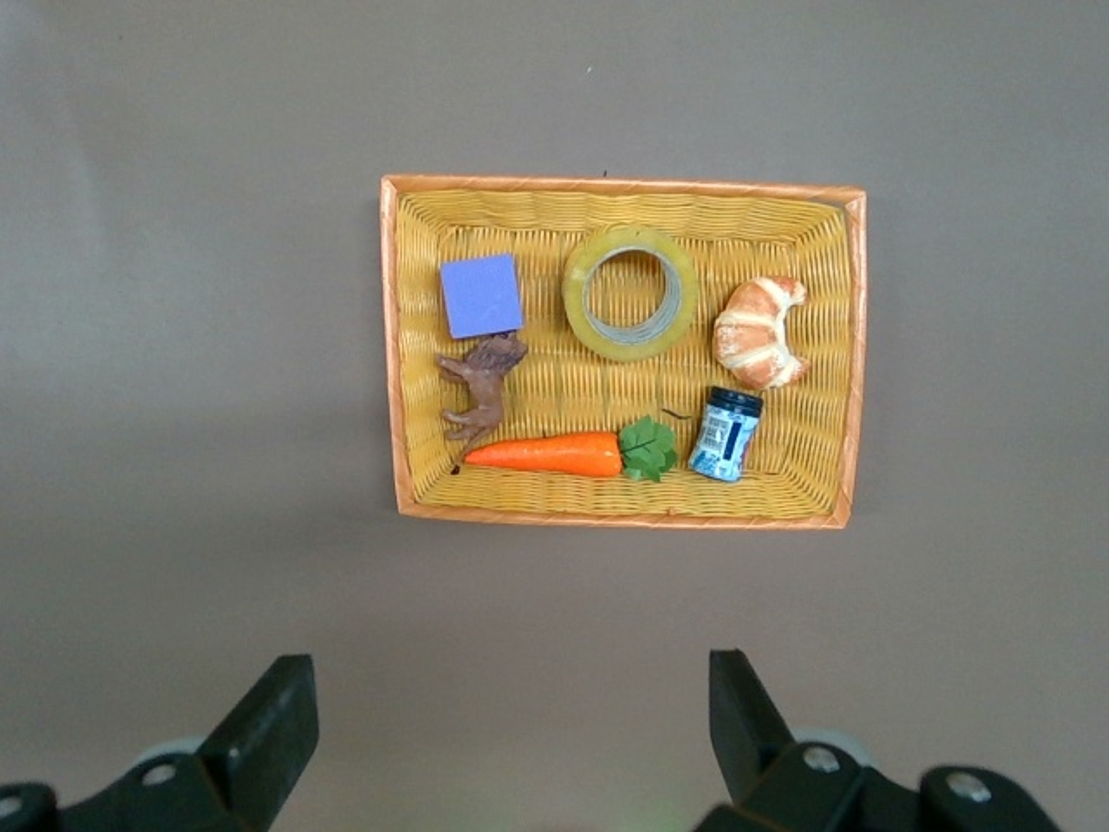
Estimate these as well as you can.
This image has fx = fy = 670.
To drag the yellow woven tray at (803,233) away from the centre of the photo, which way should it be pulled, left or right? Right.
Is the arm more likely to bump nearby things while moving the tape than while moving the yellow woven tray at (803,233)? No.
To set a cup down right next to the yellow woven tray at (803,233), which side of the image should it go on, left or right? Right.
The left gripper takes the purple cube at (479,286) and the right gripper takes the tape, both held across their width. Which gripper is closed further, right arm or left arm? Left arm.
